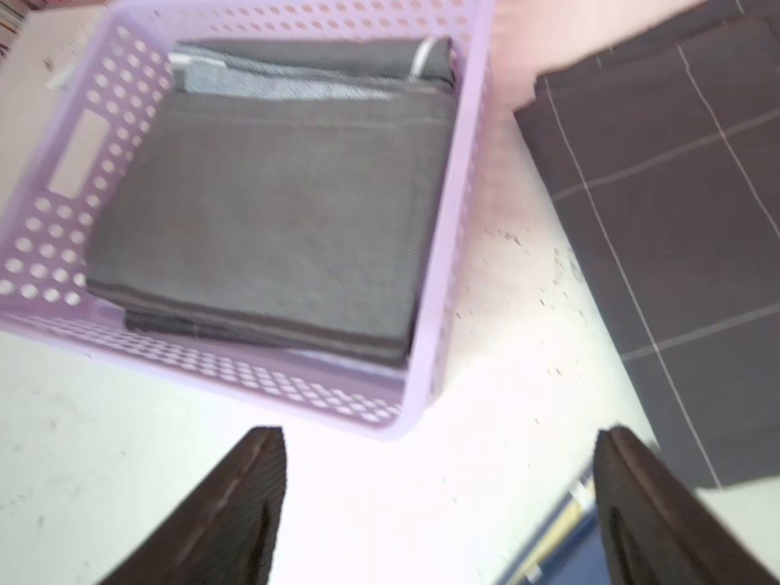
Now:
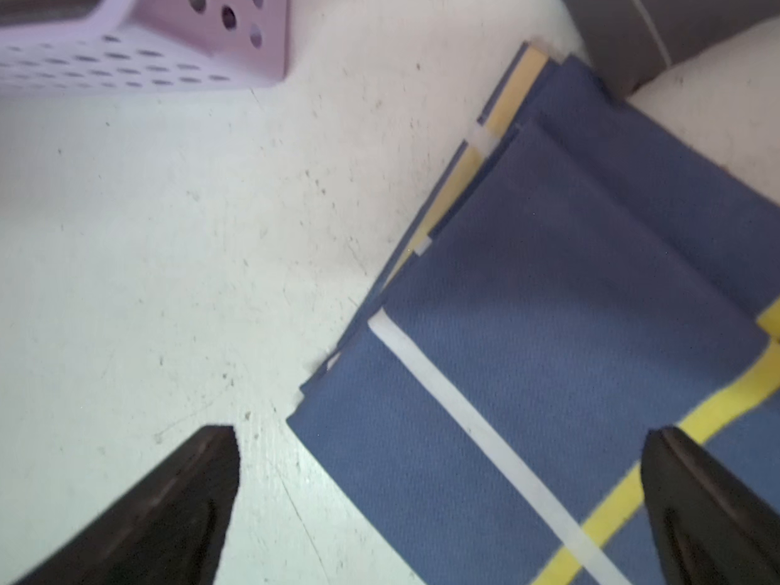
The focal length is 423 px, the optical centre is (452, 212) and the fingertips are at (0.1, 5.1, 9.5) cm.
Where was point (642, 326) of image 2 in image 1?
out of view
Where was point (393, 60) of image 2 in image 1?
[520, 412]
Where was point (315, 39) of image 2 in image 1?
[461, 375]
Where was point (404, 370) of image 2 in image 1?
out of view
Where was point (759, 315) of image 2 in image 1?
out of view
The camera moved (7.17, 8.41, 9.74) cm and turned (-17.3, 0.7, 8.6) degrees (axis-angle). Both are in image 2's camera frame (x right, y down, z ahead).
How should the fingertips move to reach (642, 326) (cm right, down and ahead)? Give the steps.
Match in image 1: out of view, so can't triangulate
Depth ≈ 14.8 cm
Right of the camera ≈ 6.7 cm
Down from the camera ≈ 3.7 cm
Offset = (right, down, depth) − fingertips = (6.7, 3.7, 14.8) − (0.1, 5.1, 9.5) = (6.6, -1.4, 5.3) cm
Between the fingers? no
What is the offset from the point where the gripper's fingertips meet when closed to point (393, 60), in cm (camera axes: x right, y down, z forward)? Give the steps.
Match in image 1: (520, 412)
Lens distortion: small, but non-square pixels can throw off triangulation
Depth ≈ 17.8 cm
Right of the camera ≈ -2.4 cm
Down from the camera ≈ -5.9 cm
Offset = (right, down, depth) − fingertips = (-2.4, -5.9, 17.8) − (0.1, 5.1, 9.5) = (-2.5, -11.0, 8.3) cm
Between the fingers? no
